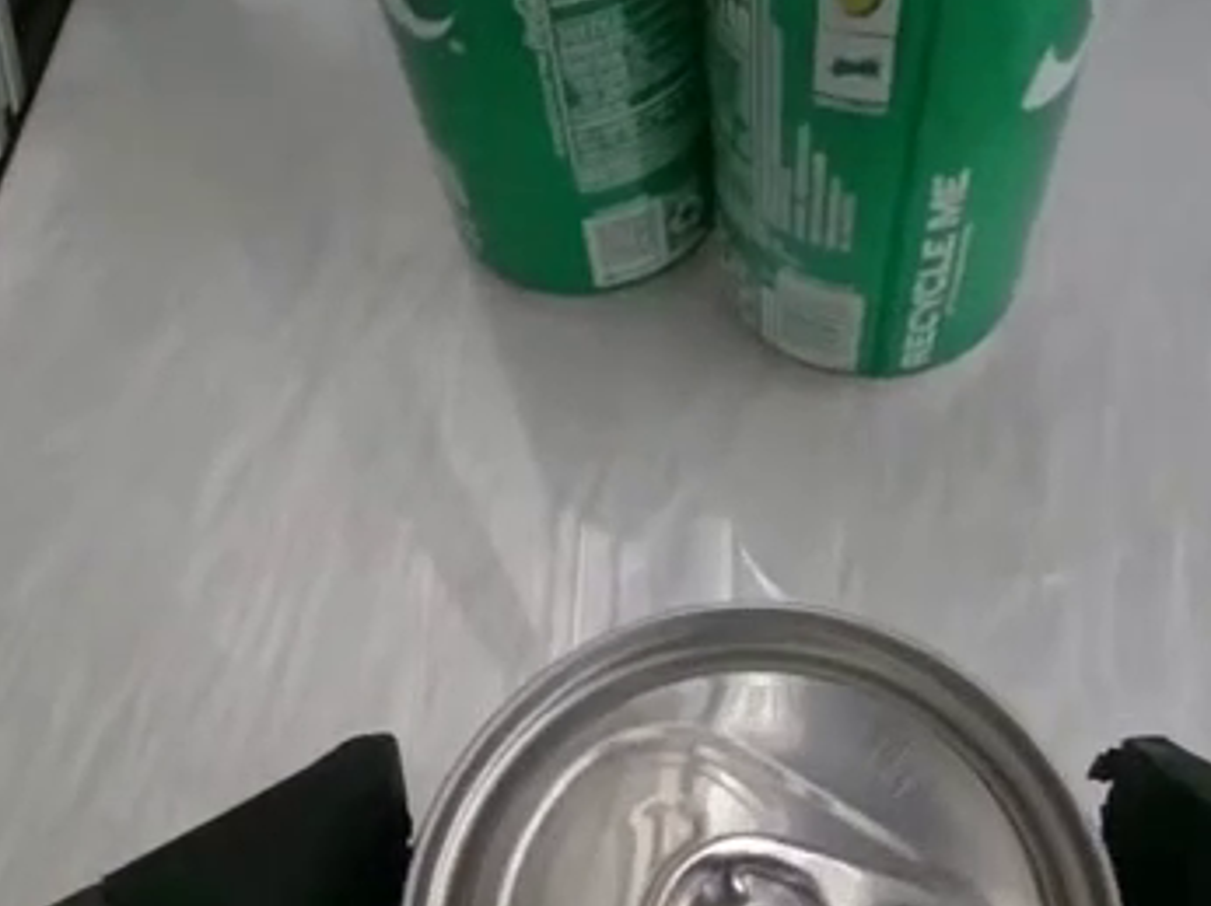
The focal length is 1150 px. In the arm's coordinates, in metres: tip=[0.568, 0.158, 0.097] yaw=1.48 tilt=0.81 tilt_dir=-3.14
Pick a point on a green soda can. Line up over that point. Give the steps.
Green soda can: pixel (890, 64)
Spot straight below the gripper: (764, 784)
Error right in the image ≈ 0.023 m
Error up in the image ≈ 0.114 m
Image right, in the arm's axes = (cos(yaw), sin(yaw)) = (cos(1.48), sin(1.48)) = (0.091, 0.996)
Image up, in the arm's axes = (-sin(yaw), cos(yaw)) = (-0.996, 0.091)
Move = error right · image right + error up · image up = 0.023 · (0.091, 0.996) + 0.114 · (-0.996, 0.091) = (-0.111, 0.033) m
New position = tip + move = (0.568, 0.158) + (-0.111, 0.033) = (0.457, 0.191) m
Length of the move = √((-0.111)² + 0.033²) = 0.116 m
Lined up before moving (within 0.02 m)? 0.116 ≥ 0.02, so no
